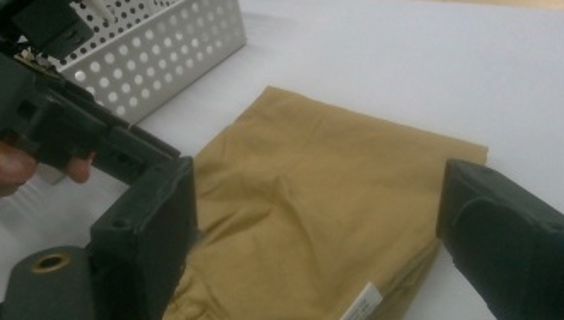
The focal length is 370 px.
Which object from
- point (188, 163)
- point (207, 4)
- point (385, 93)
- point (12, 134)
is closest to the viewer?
point (188, 163)

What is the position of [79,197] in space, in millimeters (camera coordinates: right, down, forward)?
(-167, 31, 305)

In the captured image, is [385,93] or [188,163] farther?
[385,93]

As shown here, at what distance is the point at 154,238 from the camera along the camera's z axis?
7.2cm

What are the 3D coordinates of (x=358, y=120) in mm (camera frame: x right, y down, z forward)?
(53, -27, 258)

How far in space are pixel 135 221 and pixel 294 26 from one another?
433mm

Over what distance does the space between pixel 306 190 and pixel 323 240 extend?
0.042m

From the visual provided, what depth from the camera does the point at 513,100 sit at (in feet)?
0.925

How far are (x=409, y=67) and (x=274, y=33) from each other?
0.185 m

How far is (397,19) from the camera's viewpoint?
418 mm

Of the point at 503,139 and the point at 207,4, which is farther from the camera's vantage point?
the point at 207,4

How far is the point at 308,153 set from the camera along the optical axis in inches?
10.05

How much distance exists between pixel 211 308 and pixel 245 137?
0.129m

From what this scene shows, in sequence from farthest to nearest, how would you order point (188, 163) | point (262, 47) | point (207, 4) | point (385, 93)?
point (262, 47)
point (207, 4)
point (385, 93)
point (188, 163)

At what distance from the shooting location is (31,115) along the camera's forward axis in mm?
183

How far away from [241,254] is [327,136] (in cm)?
10.2

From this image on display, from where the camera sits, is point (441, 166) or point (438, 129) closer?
point (441, 166)

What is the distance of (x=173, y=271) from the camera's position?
8.1cm

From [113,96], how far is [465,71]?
1.040 ft

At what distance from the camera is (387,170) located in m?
0.226

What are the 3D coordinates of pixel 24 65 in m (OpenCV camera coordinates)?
(-0.135, -0.049, 0.193)

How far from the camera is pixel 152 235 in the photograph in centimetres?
7.1

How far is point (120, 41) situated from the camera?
32.7 centimetres
